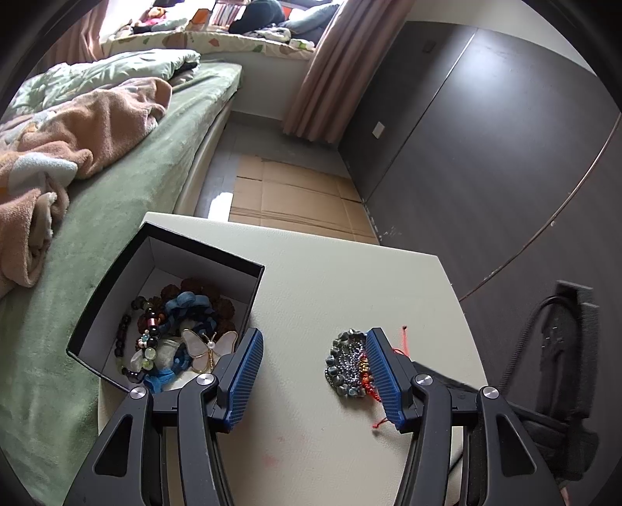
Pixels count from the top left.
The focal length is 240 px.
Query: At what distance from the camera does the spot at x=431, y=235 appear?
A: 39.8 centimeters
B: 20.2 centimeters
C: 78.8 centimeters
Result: C
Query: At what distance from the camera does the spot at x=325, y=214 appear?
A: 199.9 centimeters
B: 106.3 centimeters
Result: B
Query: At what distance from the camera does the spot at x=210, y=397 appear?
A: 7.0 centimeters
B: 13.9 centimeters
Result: A
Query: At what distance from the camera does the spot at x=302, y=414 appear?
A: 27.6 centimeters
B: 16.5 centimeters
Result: B
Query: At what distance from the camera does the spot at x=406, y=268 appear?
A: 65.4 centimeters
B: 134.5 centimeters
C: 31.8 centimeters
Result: C
